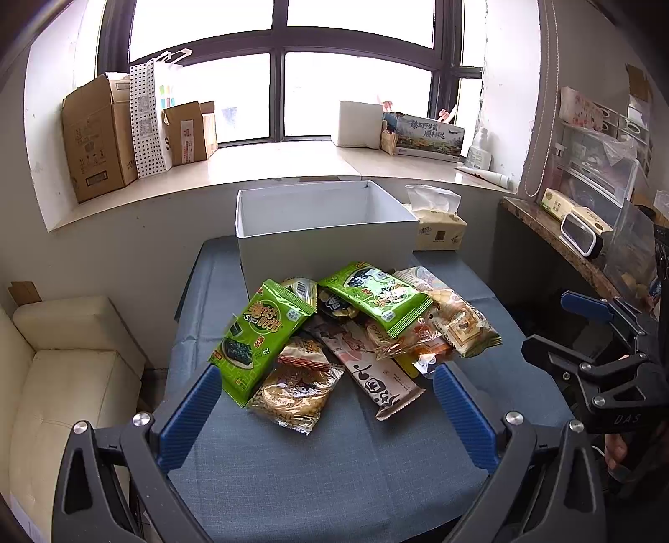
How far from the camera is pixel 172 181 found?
53.6 cm

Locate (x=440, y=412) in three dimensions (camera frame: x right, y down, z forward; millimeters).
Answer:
(137, 154, 273)

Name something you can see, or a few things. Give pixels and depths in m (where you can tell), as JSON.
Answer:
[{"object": "pink-white packet", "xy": [372, 372], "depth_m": 0.294}, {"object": "stone counter", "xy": [556, 237]}, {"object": "cream sofa", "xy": [63, 376]}, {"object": "open white box", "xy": [322, 225]}, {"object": "windowsill", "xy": [293, 158], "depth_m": 0.660}, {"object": "blue-grey tablecloth", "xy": [335, 460], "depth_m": 0.231}]

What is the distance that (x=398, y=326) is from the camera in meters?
0.282

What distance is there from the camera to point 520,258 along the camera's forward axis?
2.755 feet

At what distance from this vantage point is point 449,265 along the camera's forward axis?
513mm

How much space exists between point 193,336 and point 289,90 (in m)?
0.994

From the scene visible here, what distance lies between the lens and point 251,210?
50.6cm

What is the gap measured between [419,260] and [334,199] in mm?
228

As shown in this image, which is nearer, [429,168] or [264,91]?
[429,168]

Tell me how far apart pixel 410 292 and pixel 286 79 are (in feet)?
3.289

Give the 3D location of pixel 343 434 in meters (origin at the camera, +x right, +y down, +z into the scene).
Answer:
(0.015, 0.162, 0.255)

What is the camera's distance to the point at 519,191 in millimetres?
632

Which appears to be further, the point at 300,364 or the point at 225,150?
the point at 225,150

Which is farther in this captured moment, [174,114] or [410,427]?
[174,114]

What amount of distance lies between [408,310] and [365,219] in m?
0.358

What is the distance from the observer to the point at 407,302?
0.982 ft

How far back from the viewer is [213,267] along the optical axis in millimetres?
476
